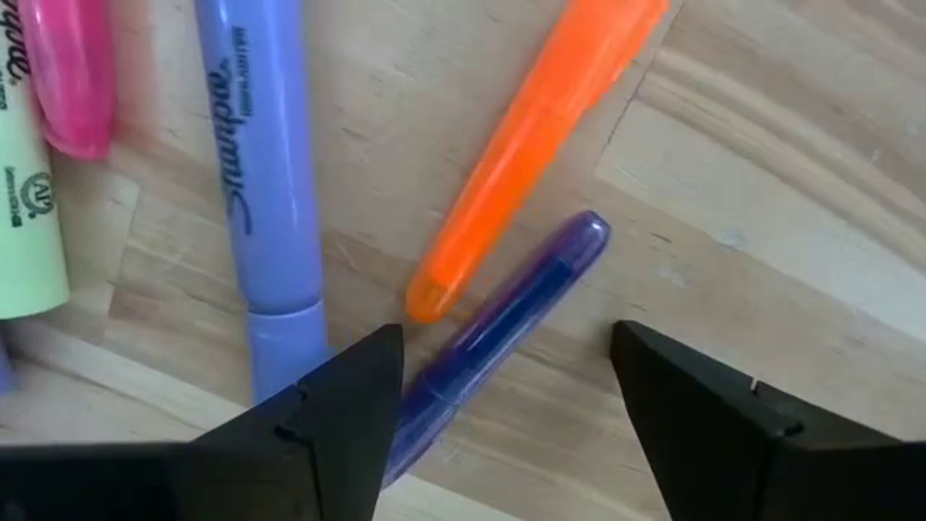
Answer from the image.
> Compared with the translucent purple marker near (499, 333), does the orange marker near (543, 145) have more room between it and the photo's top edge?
no
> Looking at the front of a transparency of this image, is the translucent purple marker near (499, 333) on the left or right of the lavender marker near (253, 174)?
right
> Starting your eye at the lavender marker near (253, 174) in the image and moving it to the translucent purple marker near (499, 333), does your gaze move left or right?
right
